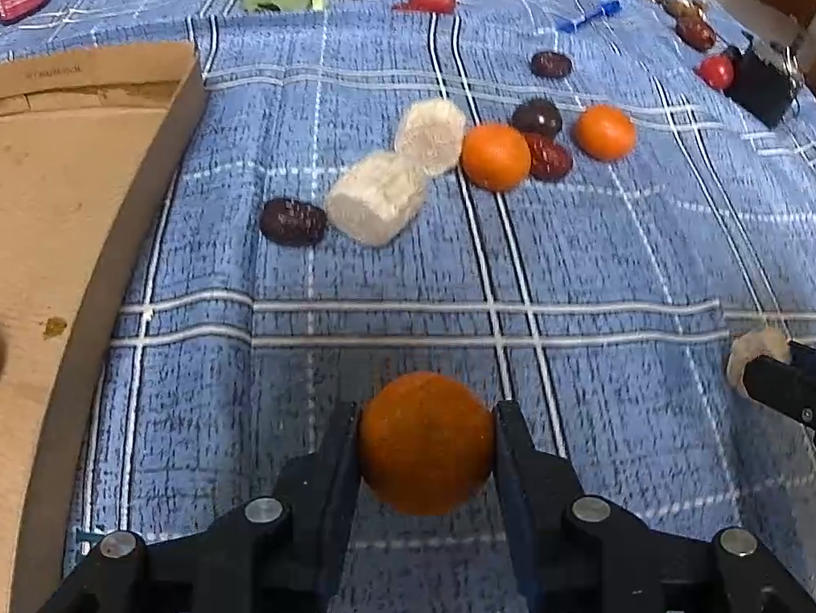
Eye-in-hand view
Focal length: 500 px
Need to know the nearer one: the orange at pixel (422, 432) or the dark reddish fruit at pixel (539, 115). orange
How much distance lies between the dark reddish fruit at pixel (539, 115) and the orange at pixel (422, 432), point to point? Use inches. 7.7
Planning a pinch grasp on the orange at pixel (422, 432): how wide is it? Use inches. 1.2
